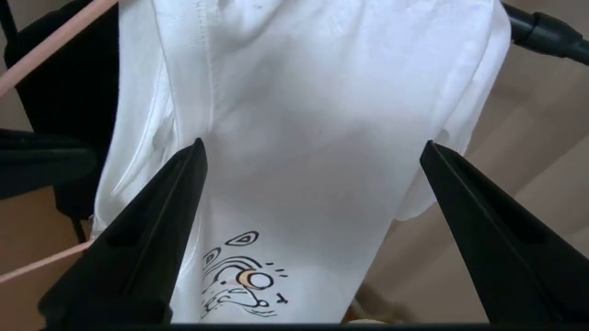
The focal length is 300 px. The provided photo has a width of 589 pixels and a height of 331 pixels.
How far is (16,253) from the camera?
97.7cm

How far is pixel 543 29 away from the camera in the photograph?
27.0cm

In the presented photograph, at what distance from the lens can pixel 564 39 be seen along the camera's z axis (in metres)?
0.269

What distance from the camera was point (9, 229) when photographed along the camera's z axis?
1018 mm

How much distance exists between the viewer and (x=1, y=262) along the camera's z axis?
0.948m
